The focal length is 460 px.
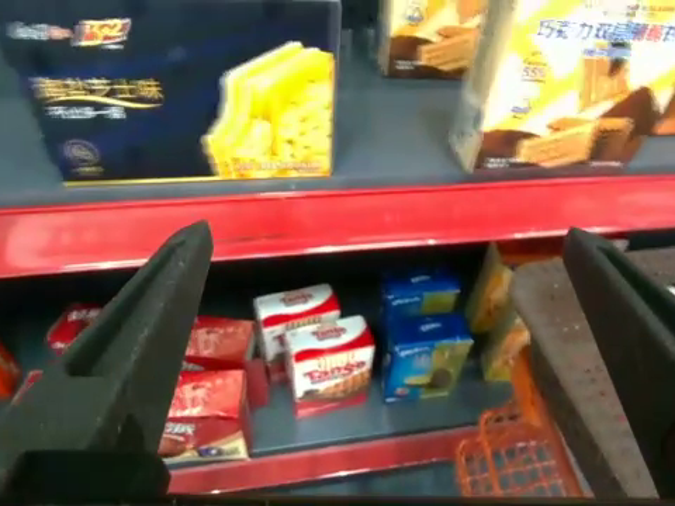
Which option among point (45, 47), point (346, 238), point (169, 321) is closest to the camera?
point (169, 321)

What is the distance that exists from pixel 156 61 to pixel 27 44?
0.06 m

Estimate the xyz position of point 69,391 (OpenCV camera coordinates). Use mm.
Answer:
(-42, 22, 73)

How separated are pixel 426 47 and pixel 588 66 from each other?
171 millimetres

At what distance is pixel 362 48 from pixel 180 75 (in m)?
0.24

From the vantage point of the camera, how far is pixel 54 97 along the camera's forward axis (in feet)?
0.81

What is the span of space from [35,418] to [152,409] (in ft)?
0.07

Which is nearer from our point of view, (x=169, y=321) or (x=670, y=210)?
(x=169, y=321)

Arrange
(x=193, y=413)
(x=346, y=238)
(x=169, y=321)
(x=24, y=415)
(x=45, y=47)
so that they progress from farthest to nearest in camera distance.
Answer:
(x=193, y=413) → (x=346, y=238) → (x=45, y=47) → (x=169, y=321) → (x=24, y=415)

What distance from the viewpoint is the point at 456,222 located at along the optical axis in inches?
12.42

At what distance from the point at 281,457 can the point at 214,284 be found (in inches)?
10.23

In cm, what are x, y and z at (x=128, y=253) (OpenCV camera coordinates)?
(-13.0, 0.1, 29.2)

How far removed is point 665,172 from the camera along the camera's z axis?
0.32 meters

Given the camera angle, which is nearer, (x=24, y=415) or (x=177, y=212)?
(x=24, y=415)

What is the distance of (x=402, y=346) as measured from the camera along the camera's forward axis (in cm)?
57.0

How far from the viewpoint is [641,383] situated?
8.6cm

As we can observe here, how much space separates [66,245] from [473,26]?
1.157ft

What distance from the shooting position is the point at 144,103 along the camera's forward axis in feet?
0.83

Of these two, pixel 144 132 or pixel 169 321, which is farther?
pixel 144 132

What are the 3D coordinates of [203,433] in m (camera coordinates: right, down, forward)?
(-0.162, 0.220, 0.563)

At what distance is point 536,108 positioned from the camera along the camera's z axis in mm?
271

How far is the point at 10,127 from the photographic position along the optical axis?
0.33m

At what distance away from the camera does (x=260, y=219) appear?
11.61 inches
